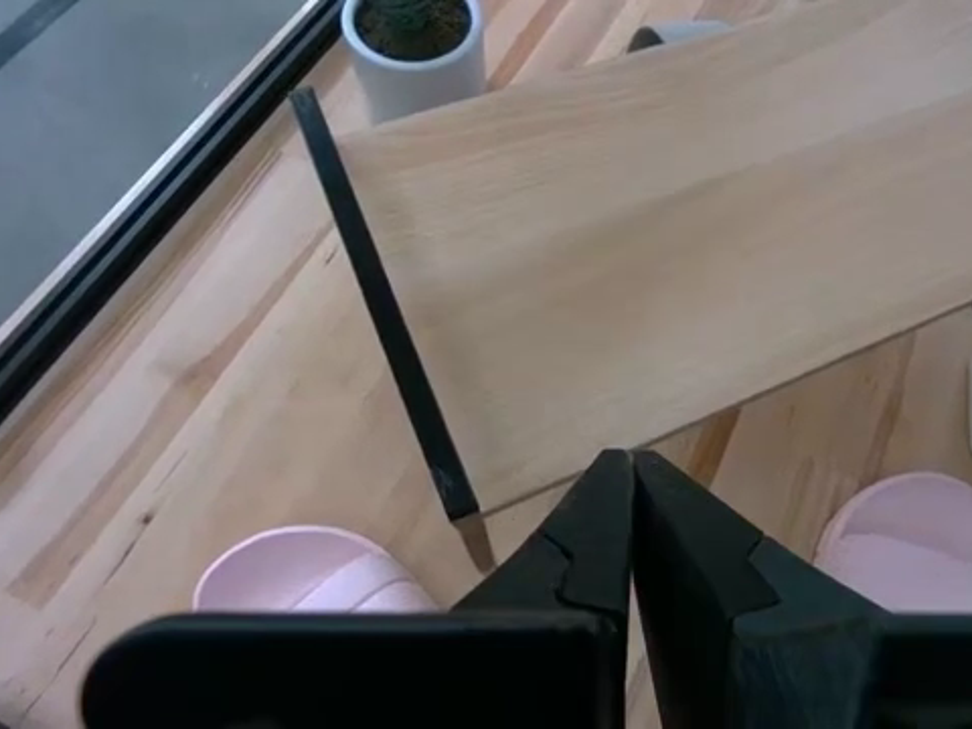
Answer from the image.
Does the right side of the frame lie nearer to the pink slide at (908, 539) than the left side does? yes
Would a small rightward shift of the gripper, as seen by the wrist camera, take it away from or toward the pink slide? toward
